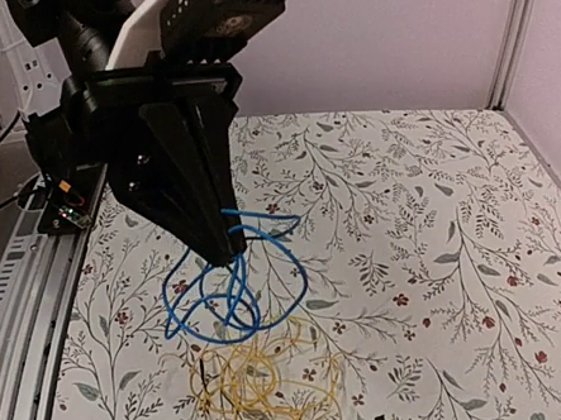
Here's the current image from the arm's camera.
viewer distance to the point at column 447, row 243 = 518 millimetres.
which nearer the point at column 1, row 157 or the point at column 52, row 170 = The point at column 52, row 170.
3D distance between the point at column 276, row 100 and the point at column 52, row 170 = 423 millimetres.
